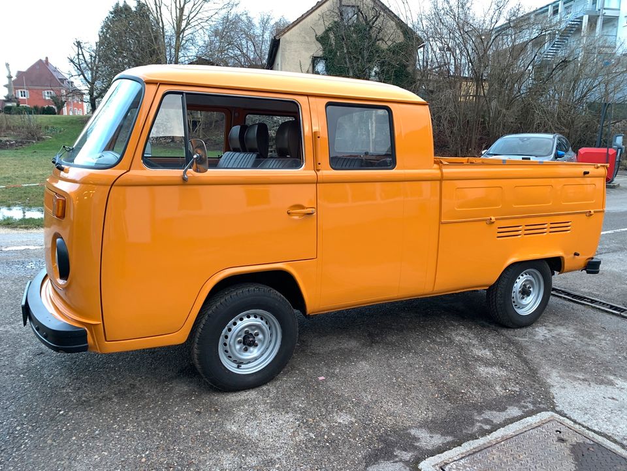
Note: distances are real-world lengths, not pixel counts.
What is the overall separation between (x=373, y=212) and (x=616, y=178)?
70.7 feet

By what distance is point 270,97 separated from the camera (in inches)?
131

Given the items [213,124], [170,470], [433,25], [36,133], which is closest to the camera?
[170,470]

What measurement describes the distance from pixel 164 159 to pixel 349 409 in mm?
2093

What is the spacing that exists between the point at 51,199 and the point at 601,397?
4.16m

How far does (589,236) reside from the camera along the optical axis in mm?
4977

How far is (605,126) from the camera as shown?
23.6m

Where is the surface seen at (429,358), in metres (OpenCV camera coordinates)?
(1.00, 1.05, 4.09)

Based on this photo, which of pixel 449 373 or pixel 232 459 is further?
pixel 449 373

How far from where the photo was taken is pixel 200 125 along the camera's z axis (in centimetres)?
420

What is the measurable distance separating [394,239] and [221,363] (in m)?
1.63

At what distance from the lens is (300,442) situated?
2906mm

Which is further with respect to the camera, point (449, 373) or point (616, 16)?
point (616, 16)

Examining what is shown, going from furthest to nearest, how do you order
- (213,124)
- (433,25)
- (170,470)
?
(433,25), (213,124), (170,470)

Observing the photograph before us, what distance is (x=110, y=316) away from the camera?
9.50ft

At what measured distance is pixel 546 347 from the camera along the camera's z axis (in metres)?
4.39

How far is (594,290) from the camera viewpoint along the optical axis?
20.3 feet

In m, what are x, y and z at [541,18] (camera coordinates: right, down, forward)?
(9.34, -8.86, 19.50)

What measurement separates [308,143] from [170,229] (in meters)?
1.16

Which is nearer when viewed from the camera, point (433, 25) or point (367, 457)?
point (367, 457)

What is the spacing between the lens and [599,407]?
3402 mm

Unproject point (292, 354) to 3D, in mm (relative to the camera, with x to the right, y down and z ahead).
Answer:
(-162, 904, 3635)

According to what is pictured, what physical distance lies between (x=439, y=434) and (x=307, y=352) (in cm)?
140
